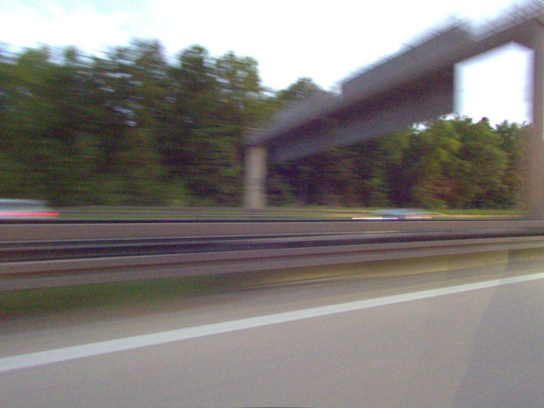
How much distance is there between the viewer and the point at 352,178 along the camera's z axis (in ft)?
177

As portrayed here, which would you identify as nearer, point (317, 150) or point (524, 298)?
point (524, 298)

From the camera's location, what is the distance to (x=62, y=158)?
39.9 meters

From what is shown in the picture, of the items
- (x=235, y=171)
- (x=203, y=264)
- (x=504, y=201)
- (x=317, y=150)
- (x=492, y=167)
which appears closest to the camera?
(x=203, y=264)

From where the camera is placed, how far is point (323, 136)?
23.5 meters

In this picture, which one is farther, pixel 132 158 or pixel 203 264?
pixel 132 158

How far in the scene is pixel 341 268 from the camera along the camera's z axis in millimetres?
6734

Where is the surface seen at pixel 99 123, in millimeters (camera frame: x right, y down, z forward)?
(-18274, -8167, 35703)

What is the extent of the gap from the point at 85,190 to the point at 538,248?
3513 cm

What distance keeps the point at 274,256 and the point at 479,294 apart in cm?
364

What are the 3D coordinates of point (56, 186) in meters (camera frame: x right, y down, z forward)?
(-22.75, -1.82, 35.62)

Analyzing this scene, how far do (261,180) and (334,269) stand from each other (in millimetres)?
25640

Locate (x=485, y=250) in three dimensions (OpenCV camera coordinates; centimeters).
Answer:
(519, 108, 806)

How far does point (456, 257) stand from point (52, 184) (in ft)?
122

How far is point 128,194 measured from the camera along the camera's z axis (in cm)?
3489

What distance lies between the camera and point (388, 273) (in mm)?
7075

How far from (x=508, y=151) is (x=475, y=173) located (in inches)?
681

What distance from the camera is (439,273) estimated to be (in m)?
7.42

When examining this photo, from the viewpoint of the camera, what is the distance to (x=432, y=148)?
191 feet

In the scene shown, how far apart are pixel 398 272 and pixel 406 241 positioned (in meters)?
0.79

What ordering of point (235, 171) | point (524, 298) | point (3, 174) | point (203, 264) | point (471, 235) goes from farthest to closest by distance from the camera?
point (235, 171)
point (3, 174)
point (471, 235)
point (524, 298)
point (203, 264)

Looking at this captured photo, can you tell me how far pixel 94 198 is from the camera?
115 feet

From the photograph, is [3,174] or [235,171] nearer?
[3,174]
